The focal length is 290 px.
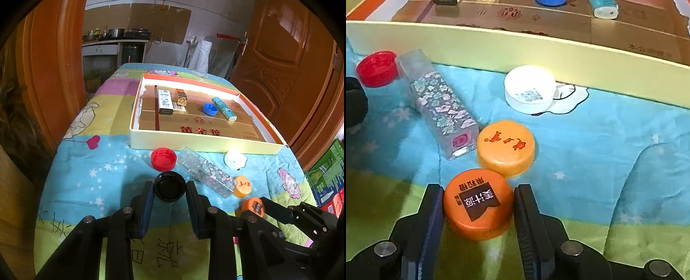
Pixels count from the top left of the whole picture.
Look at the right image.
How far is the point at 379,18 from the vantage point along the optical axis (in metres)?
0.22

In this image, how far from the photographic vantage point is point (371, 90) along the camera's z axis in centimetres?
17.9

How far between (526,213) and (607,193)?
5.8 centimetres

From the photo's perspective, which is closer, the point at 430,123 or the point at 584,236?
the point at 584,236

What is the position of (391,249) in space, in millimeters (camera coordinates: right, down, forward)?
(-36, 33, 76)

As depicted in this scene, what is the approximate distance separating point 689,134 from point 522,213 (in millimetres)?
127

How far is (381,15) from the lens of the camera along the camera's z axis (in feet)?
0.73

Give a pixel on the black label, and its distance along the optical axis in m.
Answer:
(478,208), 0.114 m

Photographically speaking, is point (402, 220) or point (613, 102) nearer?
point (402, 220)

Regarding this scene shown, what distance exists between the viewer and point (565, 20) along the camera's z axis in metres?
0.23

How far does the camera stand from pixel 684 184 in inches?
5.66

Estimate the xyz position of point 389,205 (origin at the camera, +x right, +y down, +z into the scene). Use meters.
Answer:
(-0.063, 0.033, 0.133)

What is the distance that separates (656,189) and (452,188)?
10.4 centimetres

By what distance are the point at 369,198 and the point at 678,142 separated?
178mm

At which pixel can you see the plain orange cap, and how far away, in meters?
[507, 148], 0.143 meters

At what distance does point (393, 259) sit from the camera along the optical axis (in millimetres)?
72

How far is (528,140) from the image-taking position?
14.6cm

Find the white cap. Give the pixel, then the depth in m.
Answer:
(530, 89), 0.171 m

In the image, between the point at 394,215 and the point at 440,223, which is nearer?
the point at 440,223

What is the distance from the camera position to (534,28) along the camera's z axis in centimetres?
22.3
